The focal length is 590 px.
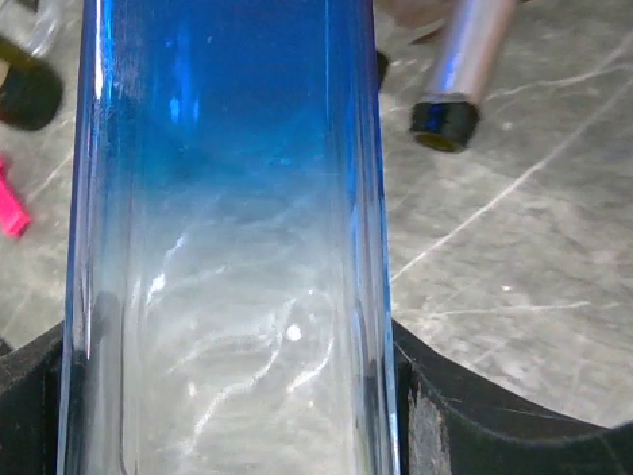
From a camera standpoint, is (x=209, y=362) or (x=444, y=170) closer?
(x=209, y=362)

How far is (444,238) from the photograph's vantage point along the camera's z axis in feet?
1.315

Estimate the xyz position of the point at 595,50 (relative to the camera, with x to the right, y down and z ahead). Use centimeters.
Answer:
(17.9, -12.0, 39.3)

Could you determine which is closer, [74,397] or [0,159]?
[74,397]

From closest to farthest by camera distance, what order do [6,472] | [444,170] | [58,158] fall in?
[6,472] → [444,170] → [58,158]

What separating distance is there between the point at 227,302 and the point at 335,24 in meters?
0.058

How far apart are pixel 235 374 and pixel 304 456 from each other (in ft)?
0.059

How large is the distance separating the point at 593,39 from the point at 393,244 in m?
0.184

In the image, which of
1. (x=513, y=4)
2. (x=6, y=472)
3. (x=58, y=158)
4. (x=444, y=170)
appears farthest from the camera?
(x=58, y=158)

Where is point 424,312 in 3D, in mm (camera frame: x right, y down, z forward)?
(70, 50, 395)

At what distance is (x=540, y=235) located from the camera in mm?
382

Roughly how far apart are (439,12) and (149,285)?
31.2 cm

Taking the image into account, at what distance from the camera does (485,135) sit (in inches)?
15.97

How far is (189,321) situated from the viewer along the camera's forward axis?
103 millimetres

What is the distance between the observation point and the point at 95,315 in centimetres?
10.1

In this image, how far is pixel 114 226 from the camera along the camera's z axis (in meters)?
0.105

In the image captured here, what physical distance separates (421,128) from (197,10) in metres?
0.163

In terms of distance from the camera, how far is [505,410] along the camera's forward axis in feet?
0.263

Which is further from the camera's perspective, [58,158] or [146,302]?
[58,158]

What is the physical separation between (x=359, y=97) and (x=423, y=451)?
0.064 metres

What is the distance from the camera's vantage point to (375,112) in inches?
4.53

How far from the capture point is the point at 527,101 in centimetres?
40.1

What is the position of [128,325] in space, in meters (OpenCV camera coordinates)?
(-0.033, 0.016, 0.102)
